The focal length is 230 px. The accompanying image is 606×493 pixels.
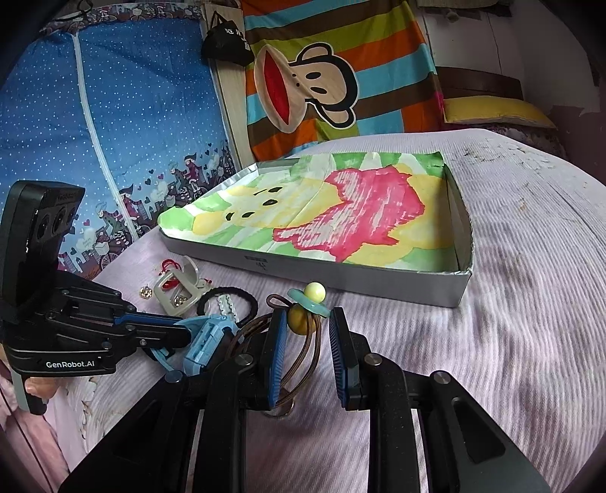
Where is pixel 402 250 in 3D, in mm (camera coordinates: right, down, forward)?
(89, -5, 199)

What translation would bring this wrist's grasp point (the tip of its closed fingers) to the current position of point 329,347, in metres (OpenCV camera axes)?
(0.015, 0.022, 0.011)

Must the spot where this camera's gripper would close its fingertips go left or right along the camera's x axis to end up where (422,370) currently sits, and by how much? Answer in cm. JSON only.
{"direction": "right", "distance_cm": 6.5}

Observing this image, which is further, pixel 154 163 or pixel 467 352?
pixel 154 163

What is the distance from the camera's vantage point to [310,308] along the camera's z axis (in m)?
0.113

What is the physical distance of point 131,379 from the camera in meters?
0.124

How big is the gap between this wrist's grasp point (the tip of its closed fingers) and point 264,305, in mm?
78

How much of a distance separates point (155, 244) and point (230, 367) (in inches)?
11.70

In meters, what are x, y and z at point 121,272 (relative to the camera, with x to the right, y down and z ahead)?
(-0.248, 0.023, 0.241)

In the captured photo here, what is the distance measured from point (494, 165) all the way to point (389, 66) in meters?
1.296

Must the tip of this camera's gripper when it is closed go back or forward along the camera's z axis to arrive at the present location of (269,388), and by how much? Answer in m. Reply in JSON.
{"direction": "back", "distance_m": 0.062}

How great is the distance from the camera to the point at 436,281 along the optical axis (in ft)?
0.424

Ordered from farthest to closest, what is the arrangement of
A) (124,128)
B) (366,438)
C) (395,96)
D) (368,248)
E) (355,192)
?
1. (395,96)
2. (124,128)
3. (355,192)
4. (368,248)
5. (366,438)

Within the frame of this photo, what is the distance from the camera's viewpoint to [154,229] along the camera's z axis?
0.323 m

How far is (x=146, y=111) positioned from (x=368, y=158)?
0.970m

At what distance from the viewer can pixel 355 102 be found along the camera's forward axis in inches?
47.67

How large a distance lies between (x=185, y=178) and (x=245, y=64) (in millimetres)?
929

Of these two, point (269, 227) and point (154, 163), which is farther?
point (154, 163)

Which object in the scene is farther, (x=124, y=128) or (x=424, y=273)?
(x=124, y=128)

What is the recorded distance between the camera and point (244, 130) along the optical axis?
1319mm

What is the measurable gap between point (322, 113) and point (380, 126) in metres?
0.355

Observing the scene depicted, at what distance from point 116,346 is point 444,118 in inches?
51.27

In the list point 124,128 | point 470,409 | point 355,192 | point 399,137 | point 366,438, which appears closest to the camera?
point 470,409

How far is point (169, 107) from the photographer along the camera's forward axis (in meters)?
0.769

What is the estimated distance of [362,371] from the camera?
7.5 cm

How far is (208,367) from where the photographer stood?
115 millimetres

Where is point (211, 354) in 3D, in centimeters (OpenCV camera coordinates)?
(-5.4, 5.7, 12.0)
